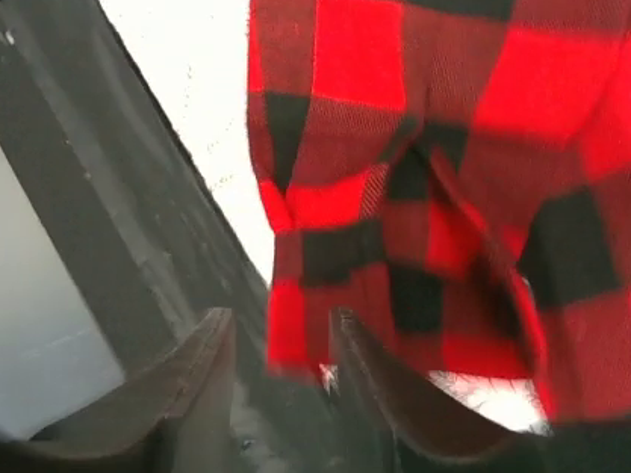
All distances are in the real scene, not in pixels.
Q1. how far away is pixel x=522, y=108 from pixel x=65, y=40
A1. 25.0cm

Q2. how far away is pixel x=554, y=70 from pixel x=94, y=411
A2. 18.0cm

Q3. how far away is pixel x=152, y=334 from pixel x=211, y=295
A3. 5.2cm

